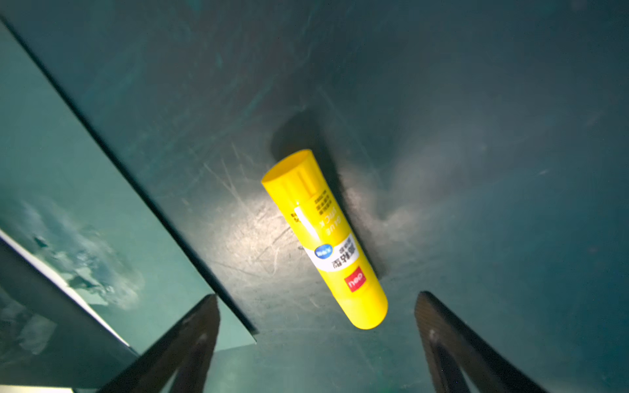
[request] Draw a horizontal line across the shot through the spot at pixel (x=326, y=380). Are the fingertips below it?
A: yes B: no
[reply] B
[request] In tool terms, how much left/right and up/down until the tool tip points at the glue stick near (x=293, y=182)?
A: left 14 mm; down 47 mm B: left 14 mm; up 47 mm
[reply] B
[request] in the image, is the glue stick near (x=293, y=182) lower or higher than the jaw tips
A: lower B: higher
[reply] B
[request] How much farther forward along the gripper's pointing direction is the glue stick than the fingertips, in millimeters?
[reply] 20 mm
